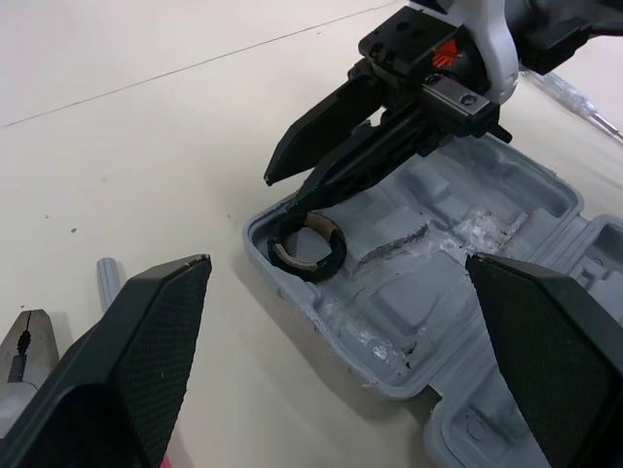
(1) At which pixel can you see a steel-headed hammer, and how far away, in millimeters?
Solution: There isn't a steel-headed hammer in this view.
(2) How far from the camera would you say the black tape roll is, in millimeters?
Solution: I'd say 216 millimetres.
